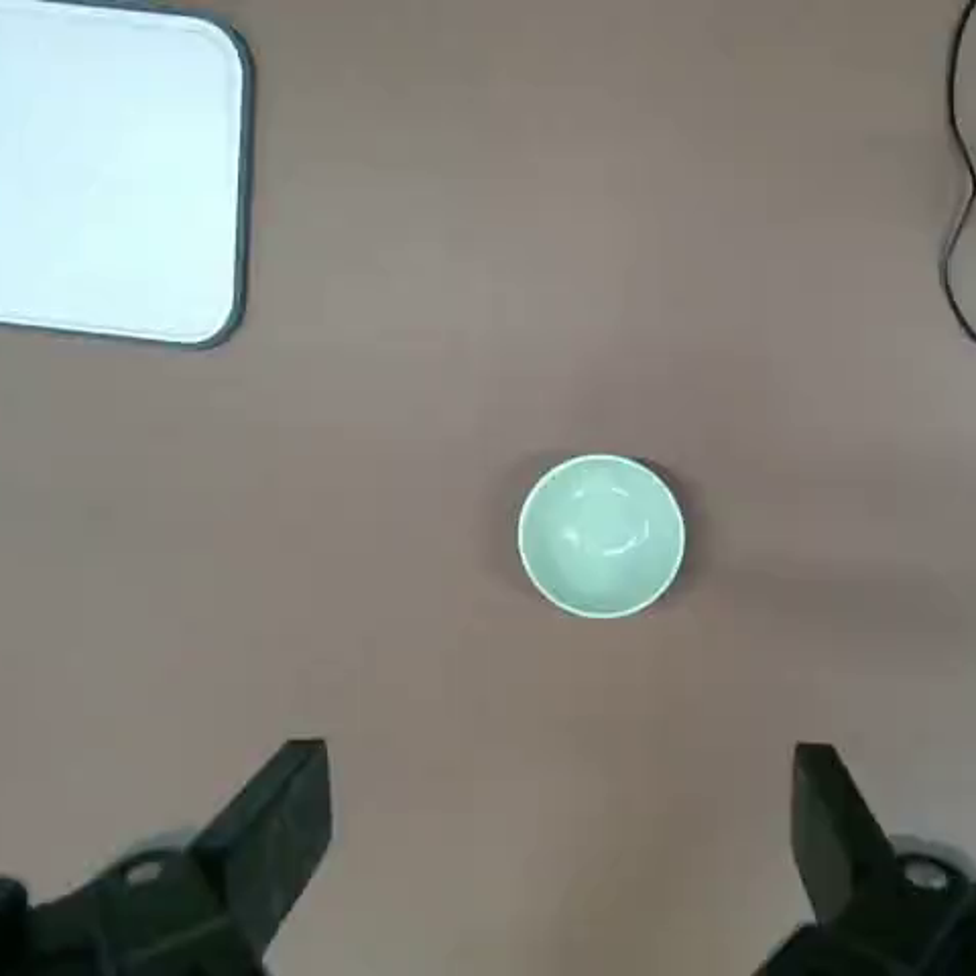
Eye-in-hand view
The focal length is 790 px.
(1) Could you tell me the width of the small green bowl located at (600, 527) (centimeters)? Return JSON.
Solution: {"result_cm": 12.6}
(2) What's the z-distance of the small green bowl located at (600, 527) from the camera (centimeters)? Return JSON.
Solution: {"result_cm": 61.9}
